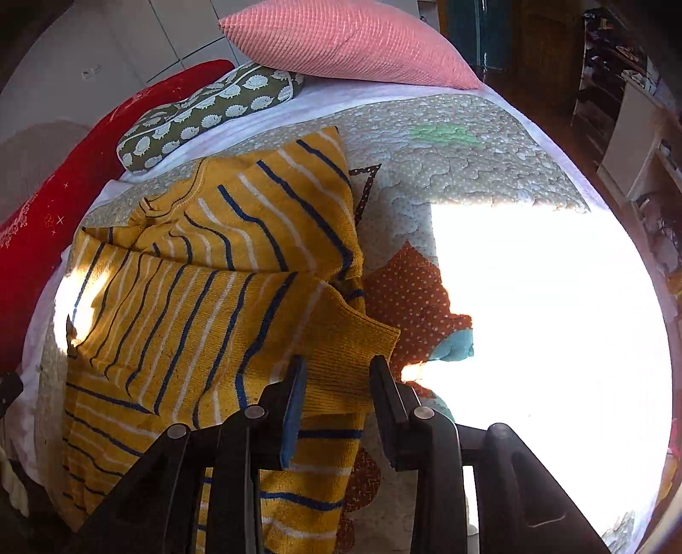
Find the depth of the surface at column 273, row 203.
Roughly 7.7 in.

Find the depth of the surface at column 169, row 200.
Roughly 10.4 in.

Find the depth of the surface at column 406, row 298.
Roughly 6.5 in.

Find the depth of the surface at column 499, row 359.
Roughly 5.2 in.

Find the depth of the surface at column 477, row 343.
Roughly 5.6 in.

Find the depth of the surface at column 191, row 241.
Roughly 8.5 in.

